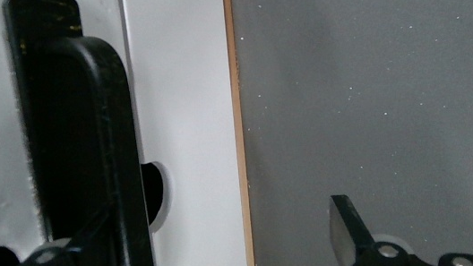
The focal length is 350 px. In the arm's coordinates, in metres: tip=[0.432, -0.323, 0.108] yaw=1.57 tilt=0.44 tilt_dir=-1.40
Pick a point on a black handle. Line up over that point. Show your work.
Black handle: at (70, 121)
Spot straight below the gripper: (302, 145)
Gap right in the picture ≈ -0.040 m
Gap up in the picture ≈ 0.055 m
Picture right, in the arm's axes = (cos(yaw), sin(yaw)) = (cos(1.57), sin(1.57)) = (0.001, 1.000)
Picture up, in the arm's axes = (-sin(yaw), cos(yaw)) = (-1.000, 0.001)
Move = gap right × picture right + gap up × picture up = -0.040 × (0.001, 1.000) + 0.055 × (-1.000, 0.001) = (-0.055, -0.040) m
Goal = tip + move = (0.432, -0.323) + (-0.055, -0.040) = (0.377, -0.363) m
Distance to move = √((-0.055)² + (-0.040)²) = 0.068 m
Already lined up (within 0.02 m)? 0.068 ≥ 0.02, so no
